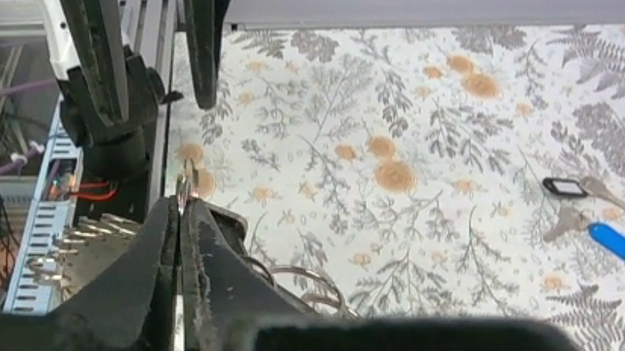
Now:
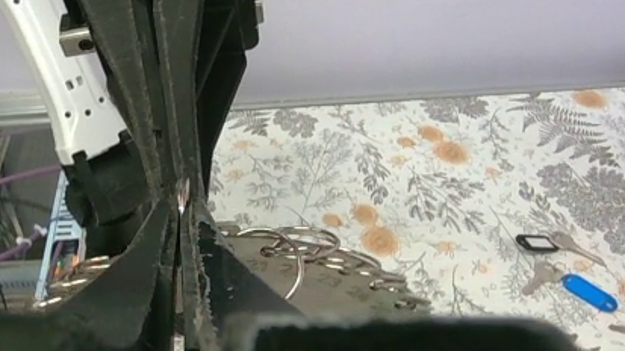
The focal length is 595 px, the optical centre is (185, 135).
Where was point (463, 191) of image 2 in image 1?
[490, 128]
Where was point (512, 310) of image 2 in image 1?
[530, 257]
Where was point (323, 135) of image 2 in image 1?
[343, 60]
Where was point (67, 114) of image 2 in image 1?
[62, 24]
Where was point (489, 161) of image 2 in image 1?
[522, 96]
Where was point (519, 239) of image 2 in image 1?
[546, 183]
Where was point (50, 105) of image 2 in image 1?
[45, 13]
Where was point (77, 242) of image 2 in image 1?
[75, 162]
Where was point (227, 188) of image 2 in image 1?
[236, 112]
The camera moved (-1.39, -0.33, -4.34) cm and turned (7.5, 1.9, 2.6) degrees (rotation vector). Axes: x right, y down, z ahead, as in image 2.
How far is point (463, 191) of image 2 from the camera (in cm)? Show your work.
Match in image 1: (490, 128)
Lens distortion: small
Corrected for the turn = (490, 128) rotated by (-7.5, -1.9, -2.6) degrees = (468, 192)
Disparity in x = 468 - 463 = 5 px, too small to triangulate
Depth ~ 68.5 cm
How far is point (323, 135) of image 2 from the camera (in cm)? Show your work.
Match in image 1: (343, 60)
Lens distortion: small
Corrected for the turn = (343, 60) rotated by (-7.5, -1.9, -2.6) degrees = (319, 132)
Disparity in x = 319 - 323 = -4 px, too small to triangulate
Depth ~ 77.5 cm
